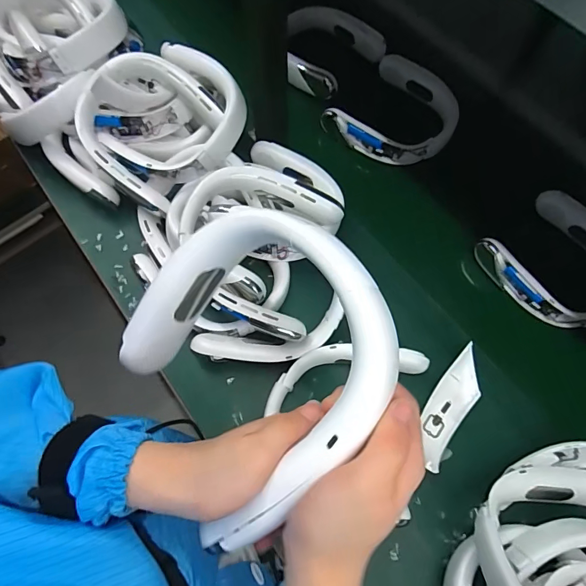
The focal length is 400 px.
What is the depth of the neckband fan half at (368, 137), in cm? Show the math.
Endpoints: (354, 150), (436, 75)
True size ≈ 20.3 cm
Apparent size = √((436 − 354)² + (150 − 75)²) = 111 px
Distance from the camera = focal length × true size ÷ apparent size = 400 × 20.3 ÷ 111 = 73.2 cm
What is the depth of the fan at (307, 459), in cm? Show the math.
Endpoints: (197, 229), (312, 485)
True size ≈ 19.0 cm
Apparent size = √((312 − 197)² + (485 − 229)²) = 281 px
Distance from the camera = focal length × true size ÷ apparent size = 400 × 19.0 ÷ 281 = 27.0 cm
